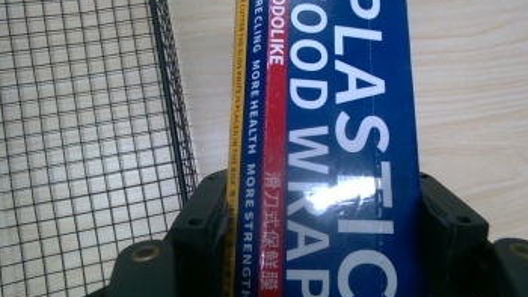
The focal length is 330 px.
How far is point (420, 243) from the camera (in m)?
0.085
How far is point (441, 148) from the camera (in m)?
0.280
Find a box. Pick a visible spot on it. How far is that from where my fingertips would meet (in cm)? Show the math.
Where the fingertips would meet: pixel (311, 193), depth ≈ 11.4 cm
Box: pixel (325, 288), depth ≈ 8.0 cm
Forward = object depth - fingertip depth = 8.0 - 11.4 = -3.4 cm
Right of the fingertips ≈ 0.0 cm
Down from the fingertips ≈ 2.1 cm
Total distance = √(forward² + right² + down²) = √((-3.4)² + 0.0² + 2.1²) = 4.0 cm
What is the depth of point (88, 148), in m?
0.248
